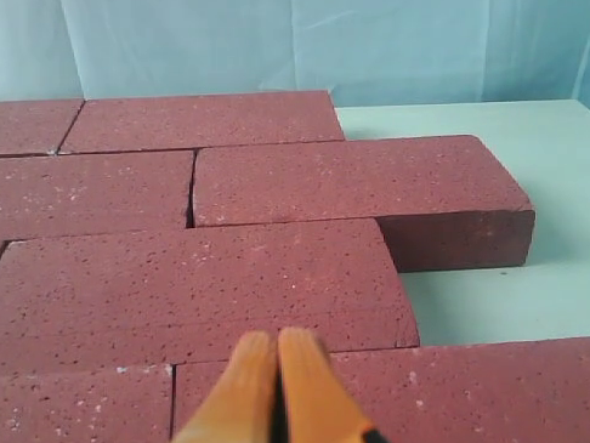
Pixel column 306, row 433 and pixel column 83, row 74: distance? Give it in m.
0.682 m

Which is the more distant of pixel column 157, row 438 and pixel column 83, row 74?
pixel column 83, row 74

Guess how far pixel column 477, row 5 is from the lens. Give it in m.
0.663 m

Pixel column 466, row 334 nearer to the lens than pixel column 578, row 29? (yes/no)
yes

